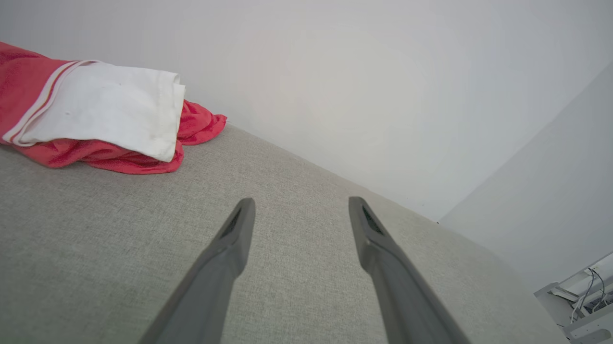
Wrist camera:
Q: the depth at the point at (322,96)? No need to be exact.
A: 52cm
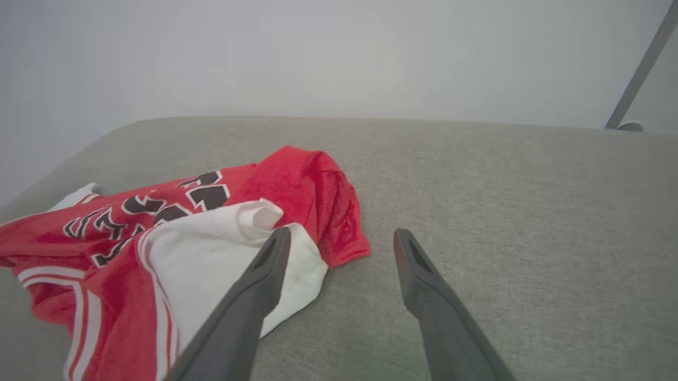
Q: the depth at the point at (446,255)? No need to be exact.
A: 19cm
